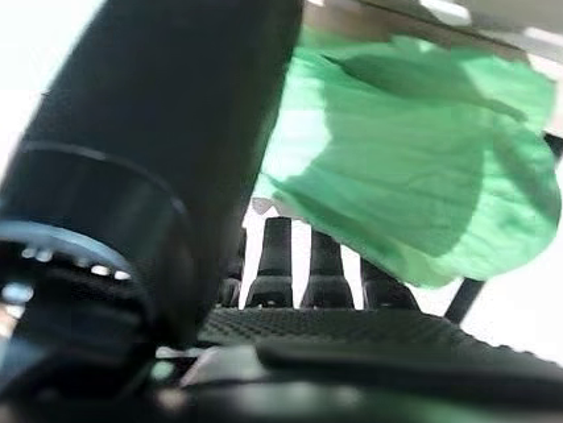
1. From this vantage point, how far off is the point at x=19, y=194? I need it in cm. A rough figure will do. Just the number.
5
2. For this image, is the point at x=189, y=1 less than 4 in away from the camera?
yes
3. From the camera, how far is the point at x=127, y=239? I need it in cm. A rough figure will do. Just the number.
5
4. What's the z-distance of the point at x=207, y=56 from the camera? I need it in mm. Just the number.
66
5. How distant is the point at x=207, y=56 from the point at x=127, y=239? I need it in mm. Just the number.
34
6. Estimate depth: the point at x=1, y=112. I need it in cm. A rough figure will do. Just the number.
30
